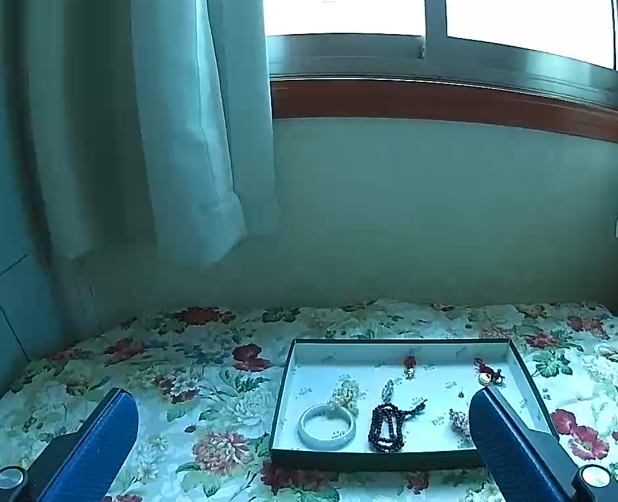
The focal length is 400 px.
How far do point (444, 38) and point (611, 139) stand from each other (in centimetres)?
42.2

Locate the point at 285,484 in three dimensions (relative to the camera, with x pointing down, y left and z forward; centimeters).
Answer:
(24.7, 2.4, 37.8)

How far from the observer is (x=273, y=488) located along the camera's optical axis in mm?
372

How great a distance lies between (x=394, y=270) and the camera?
79.8 centimetres

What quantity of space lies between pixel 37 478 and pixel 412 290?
79.9 centimetres

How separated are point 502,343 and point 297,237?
1.384 feet

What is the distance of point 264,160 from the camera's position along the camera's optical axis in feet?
2.126

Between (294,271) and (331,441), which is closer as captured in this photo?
(331,441)

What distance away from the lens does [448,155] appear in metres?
0.713

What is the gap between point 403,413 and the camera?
45.8 cm

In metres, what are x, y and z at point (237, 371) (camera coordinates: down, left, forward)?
(0.175, 0.104, 0.565)

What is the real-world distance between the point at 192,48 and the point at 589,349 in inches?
30.46

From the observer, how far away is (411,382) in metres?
0.524

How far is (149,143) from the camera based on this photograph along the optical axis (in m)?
0.513

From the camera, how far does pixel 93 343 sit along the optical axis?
2.148 ft

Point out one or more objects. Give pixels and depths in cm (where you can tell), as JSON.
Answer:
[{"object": "small red charm", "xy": [410, 365], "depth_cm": 55.5}, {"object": "dark bead bracelet", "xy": [387, 427]}, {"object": "white bangle", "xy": [326, 425]}, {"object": "shallow dark-rimmed tray", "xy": [285, 388], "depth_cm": 49.5}]

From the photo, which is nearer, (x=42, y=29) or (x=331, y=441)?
(x=331, y=441)

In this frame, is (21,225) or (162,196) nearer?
(162,196)
